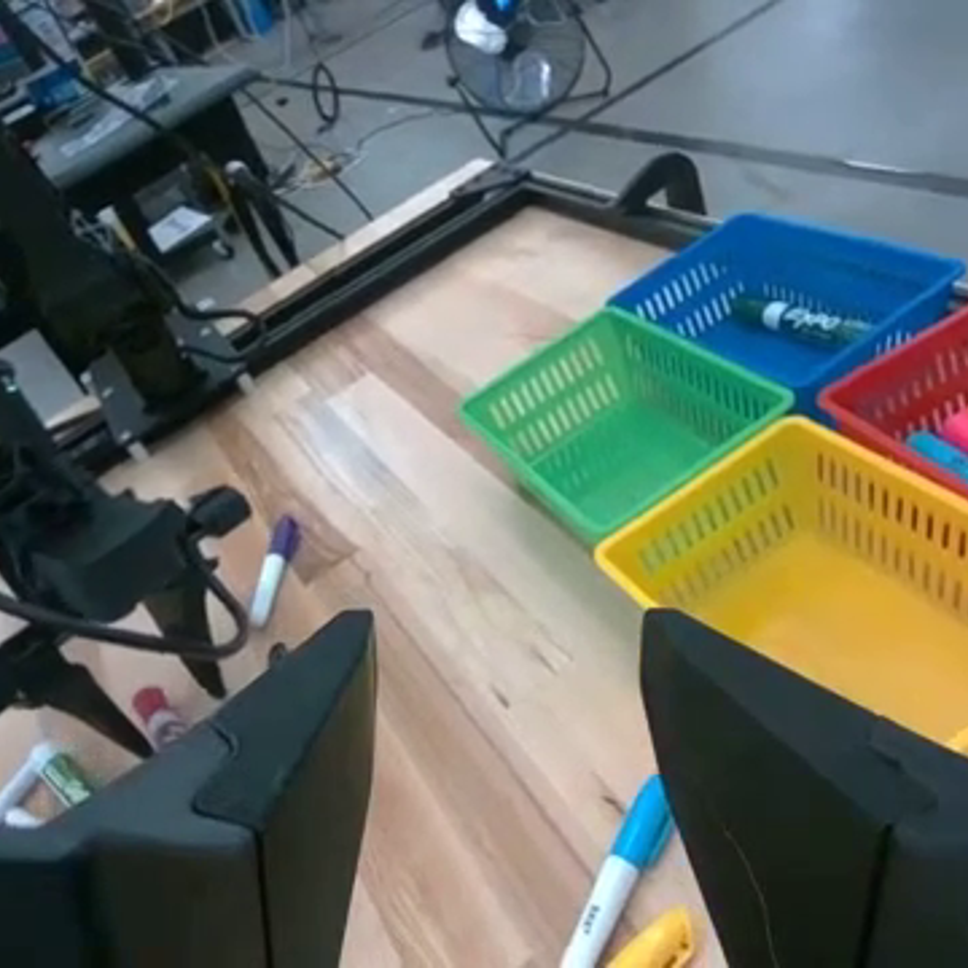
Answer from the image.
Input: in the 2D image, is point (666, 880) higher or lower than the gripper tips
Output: lower
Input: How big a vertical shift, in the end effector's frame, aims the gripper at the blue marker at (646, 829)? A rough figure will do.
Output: down by 18 centimeters
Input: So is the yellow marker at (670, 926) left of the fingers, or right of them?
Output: right
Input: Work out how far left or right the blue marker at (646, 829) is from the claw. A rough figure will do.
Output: right by 7 centimeters
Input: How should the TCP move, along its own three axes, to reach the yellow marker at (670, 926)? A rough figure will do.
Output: right by 7 centimeters, down by 19 centimeters, forward by 13 centimeters
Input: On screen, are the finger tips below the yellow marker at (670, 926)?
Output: no
